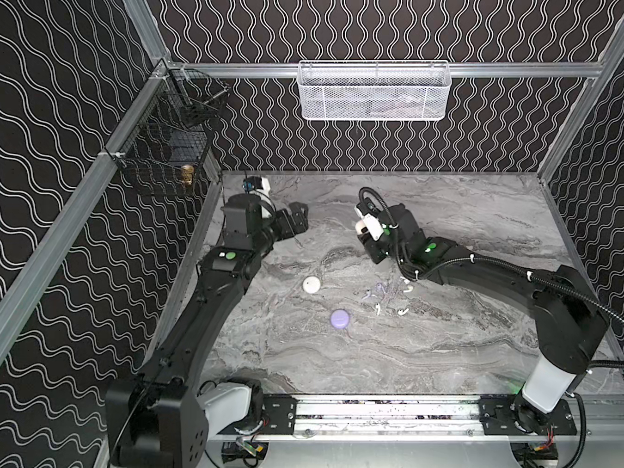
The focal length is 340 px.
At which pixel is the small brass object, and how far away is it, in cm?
(188, 170), 83.4 cm
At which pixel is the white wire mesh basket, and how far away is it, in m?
(404, 95), 0.963 m
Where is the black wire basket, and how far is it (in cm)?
(165, 143), 94.3 cm
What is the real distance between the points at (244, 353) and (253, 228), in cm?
40.1
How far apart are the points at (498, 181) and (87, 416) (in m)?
1.263
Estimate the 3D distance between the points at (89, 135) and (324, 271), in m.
0.619
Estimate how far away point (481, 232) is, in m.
1.083
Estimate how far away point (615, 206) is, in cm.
90.7
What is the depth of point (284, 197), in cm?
116.2
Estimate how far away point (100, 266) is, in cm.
72.9
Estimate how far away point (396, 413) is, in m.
0.773
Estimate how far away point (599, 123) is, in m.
0.984
